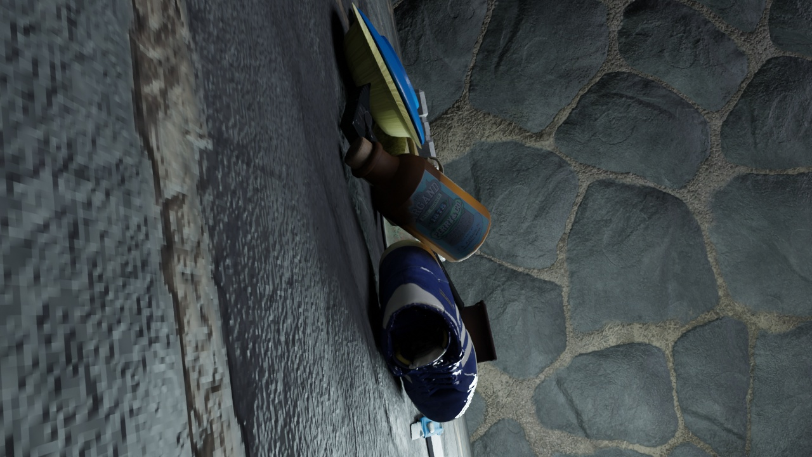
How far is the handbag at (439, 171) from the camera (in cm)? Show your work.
Endpoints: (434, 156), (437, 254)
Real size ≈ 15.6 cm
Apparent size = sqrt((437 - 434)^2 + (254 - 156)^2) = 98 px
Focal length ≈ 580 px
Depth = focal length * real size / apparent size = 580 * 15.6 / 98 = 92.3 cm
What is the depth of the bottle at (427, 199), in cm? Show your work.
Endpoints: (352, 143), (478, 249)
Real size ≈ 16.1 cm
Apparent size = sqrt((478 - 352)^2 + (249 - 143)^2) = 165 px
Depth = focal length * real size / apparent size = 580 * 16.1 / 165 = 56.6 cm
